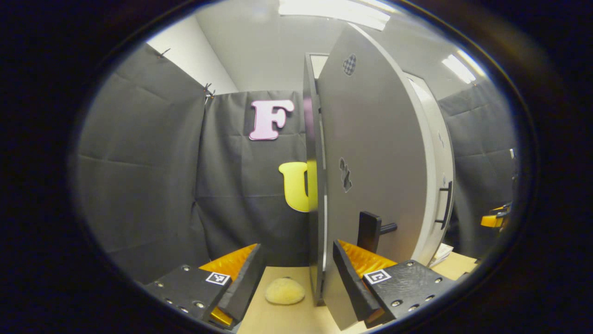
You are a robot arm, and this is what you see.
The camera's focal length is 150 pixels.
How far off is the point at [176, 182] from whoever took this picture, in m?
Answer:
0.58 m
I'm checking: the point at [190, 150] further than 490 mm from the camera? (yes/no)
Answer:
Yes
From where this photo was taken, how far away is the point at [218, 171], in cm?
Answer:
78 cm
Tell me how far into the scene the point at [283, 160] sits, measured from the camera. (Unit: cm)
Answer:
86 cm
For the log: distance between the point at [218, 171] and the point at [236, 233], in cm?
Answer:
42 cm
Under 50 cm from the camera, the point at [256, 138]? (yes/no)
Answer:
No
